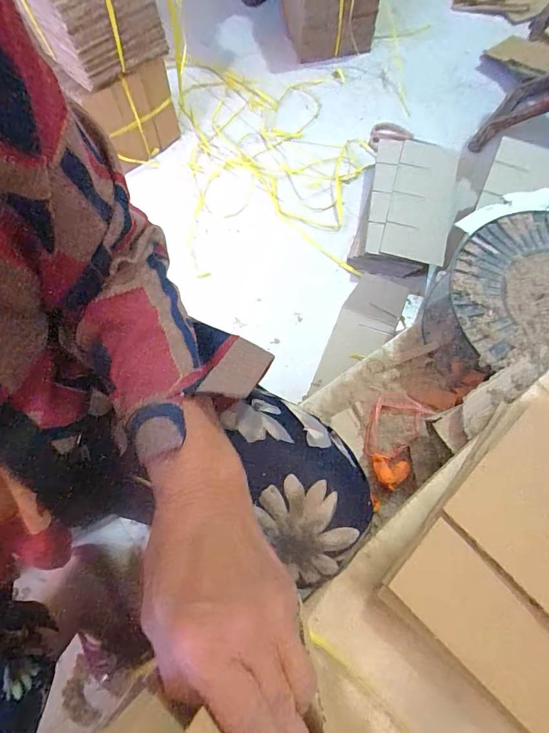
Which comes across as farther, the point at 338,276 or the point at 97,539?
the point at 338,276

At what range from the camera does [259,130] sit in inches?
40.96

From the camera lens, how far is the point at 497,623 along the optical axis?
1.055ft

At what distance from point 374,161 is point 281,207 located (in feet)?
0.858

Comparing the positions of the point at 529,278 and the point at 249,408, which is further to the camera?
the point at 529,278

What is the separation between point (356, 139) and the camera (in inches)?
40.26

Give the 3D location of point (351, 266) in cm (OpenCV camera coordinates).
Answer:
(17.1, -22.1, 88.0)

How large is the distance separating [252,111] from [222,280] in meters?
0.521

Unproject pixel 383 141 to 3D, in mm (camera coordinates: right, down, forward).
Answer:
(273, -559, 990)

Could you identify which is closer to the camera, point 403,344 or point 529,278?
point 529,278

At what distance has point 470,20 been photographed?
3.728 feet

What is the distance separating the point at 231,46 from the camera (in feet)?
4.126

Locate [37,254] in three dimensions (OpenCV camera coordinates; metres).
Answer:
(-0.122, -0.058, 0.205)

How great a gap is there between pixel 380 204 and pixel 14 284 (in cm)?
83.7

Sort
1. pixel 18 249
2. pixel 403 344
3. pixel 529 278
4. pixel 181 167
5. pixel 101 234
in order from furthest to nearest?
1. pixel 181 167
2. pixel 403 344
3. pixel 529 278
4. pixel 101 234
5. pixel 18 249

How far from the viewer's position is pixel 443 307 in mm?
565

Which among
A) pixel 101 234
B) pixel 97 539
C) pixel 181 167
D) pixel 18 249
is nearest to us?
pixel 18 249

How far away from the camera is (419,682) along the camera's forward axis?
32.9cm

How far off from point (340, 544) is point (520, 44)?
1.485 m

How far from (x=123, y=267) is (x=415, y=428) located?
0.375m

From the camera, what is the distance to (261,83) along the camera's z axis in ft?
3.639

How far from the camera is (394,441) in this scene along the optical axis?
489mm

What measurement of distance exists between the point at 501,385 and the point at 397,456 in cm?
14.1
